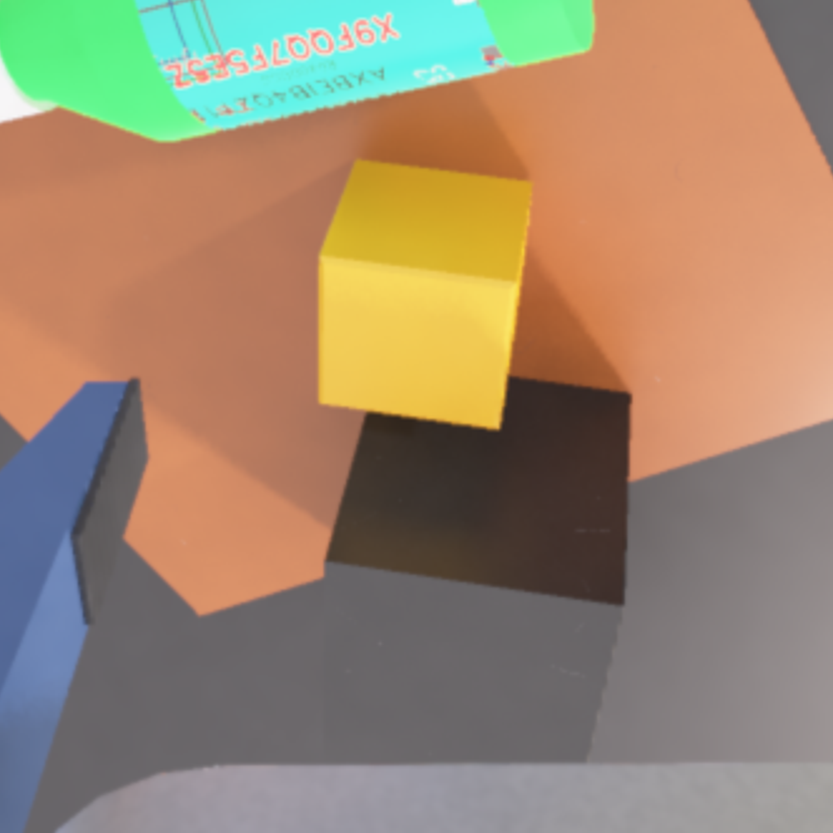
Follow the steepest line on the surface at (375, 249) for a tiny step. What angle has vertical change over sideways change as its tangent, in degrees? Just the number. 89
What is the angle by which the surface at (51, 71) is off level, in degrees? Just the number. 29
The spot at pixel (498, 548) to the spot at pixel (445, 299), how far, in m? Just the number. 0.07
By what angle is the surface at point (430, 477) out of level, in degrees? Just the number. 90
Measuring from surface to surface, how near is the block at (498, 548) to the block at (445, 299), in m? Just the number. 0.02
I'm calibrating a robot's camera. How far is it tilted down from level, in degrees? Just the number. 47
